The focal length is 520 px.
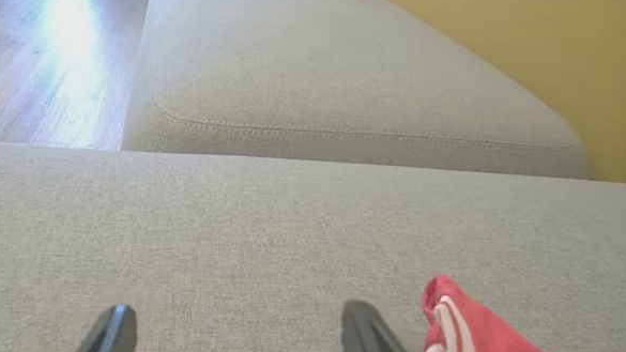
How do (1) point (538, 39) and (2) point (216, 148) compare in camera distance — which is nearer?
(2) point (216, 148)

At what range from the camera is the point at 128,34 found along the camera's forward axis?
6.980 ft

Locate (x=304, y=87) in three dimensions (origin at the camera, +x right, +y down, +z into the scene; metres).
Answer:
(-0.013, -0.101, 0.637)

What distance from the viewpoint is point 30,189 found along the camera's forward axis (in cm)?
31.4

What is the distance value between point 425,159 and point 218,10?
0.465 meters

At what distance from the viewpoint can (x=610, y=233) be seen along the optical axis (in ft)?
1.201

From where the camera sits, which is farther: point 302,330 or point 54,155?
point 54,155

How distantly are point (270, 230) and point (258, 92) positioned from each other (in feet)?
1.100

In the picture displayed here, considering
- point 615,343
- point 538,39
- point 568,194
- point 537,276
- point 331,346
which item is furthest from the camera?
point 538,39

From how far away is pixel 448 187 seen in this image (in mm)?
408

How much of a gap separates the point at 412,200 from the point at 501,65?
0.674 meters

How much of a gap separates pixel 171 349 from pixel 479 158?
1.681 feet

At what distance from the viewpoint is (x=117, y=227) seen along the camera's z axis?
0.284 metres

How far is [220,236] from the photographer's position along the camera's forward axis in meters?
0.289

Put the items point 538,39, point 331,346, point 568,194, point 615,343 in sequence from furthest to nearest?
point 538,39, point 568,194, point 615,343, point 331,346

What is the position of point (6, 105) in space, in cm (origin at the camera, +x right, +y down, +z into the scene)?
(-80.9, -19.6, 133.4)

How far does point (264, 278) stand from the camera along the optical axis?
0.850 ft

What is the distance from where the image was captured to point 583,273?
0.311m

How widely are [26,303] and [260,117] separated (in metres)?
0.394

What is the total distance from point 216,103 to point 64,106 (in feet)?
3.273

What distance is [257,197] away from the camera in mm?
341

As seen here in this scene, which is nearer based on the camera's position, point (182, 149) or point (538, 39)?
point (182, 149)

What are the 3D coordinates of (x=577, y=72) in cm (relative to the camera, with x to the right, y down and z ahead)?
(35.4, -13.6, 79.9)
